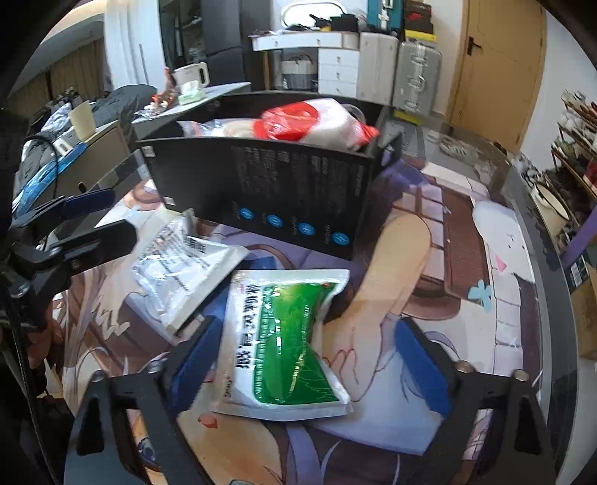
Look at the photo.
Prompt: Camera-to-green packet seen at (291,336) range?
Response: approximately 9.9 cm

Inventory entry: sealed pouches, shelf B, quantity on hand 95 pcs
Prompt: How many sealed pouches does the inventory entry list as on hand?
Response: 95 pcs

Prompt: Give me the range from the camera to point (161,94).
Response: approximately 87.9 cm

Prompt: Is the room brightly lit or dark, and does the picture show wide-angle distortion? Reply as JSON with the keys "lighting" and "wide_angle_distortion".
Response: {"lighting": "bright", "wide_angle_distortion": true}

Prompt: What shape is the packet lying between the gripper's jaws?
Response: Roughly rectangular

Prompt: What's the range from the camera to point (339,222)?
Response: approximately 12.7 cm

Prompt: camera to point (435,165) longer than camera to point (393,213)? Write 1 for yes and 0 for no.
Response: 1

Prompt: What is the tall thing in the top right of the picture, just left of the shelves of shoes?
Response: It is a light brown door with a dark handle.

